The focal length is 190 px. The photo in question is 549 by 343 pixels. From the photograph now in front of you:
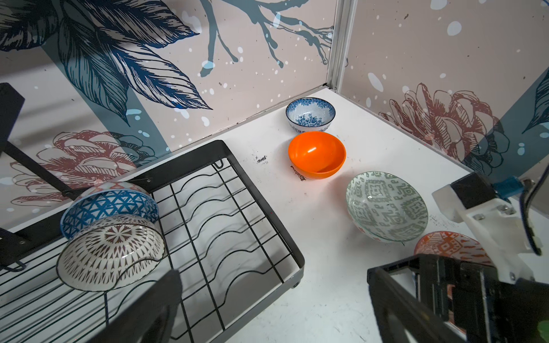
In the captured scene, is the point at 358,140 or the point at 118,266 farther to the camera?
the point at 358,140

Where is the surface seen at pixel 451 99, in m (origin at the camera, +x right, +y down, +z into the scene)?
(0.402, -0.142, 0.433)

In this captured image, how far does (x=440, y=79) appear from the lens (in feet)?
1.425

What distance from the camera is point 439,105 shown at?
45.8 centimetres

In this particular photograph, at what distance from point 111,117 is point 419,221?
60.6 centimetres

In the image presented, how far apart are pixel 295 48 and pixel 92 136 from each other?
21.25 inches

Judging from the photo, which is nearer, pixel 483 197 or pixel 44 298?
pixel 483 197

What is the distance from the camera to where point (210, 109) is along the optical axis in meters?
0.524

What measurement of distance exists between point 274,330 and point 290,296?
0.143 ft

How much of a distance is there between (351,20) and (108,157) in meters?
0.717

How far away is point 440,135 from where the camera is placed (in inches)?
19.07

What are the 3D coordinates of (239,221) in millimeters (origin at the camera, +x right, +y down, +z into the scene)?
(-59, 90, 339)

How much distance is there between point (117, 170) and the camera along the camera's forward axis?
47.3cm

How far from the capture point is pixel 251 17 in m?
0.450

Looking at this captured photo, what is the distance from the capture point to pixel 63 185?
0.942 feet

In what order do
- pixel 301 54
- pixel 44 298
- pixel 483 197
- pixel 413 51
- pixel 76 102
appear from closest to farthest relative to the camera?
pixel 483 197, pixel 44 298, pixel 76 102, pixel 413 51, pixel 301 54

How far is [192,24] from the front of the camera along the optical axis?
15.74 inches
